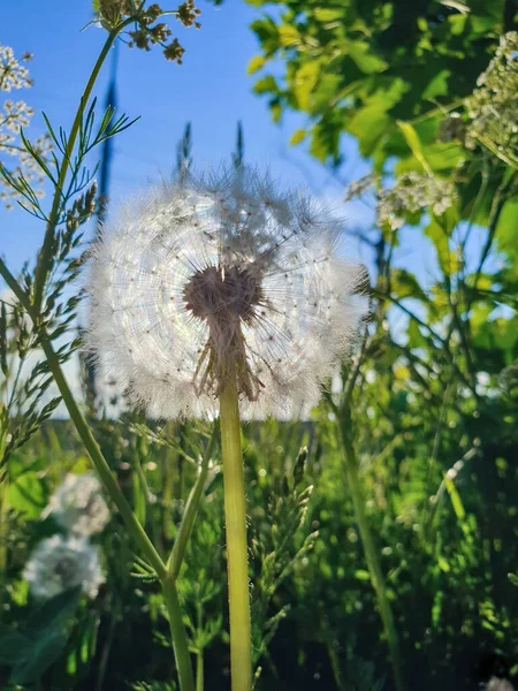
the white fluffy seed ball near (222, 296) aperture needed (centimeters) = 5
